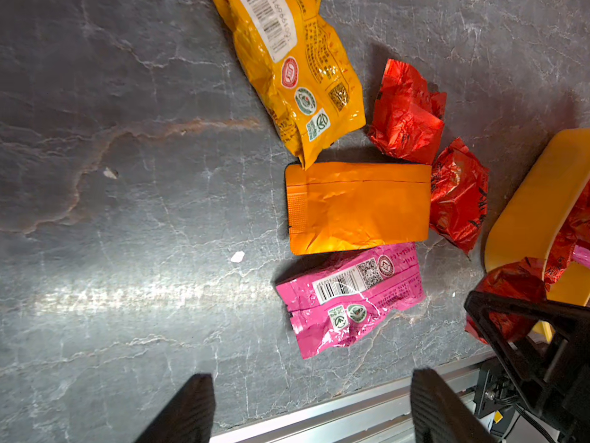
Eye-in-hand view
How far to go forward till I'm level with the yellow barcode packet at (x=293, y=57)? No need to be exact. 12 cm
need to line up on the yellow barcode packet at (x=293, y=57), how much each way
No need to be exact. left 1 cm and up 8 cm
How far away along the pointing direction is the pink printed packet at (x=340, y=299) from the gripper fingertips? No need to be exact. 10 cm
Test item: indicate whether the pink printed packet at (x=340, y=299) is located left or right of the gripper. right
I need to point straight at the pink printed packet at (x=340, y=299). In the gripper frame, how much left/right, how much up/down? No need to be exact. right 2 cm and down 6 cm
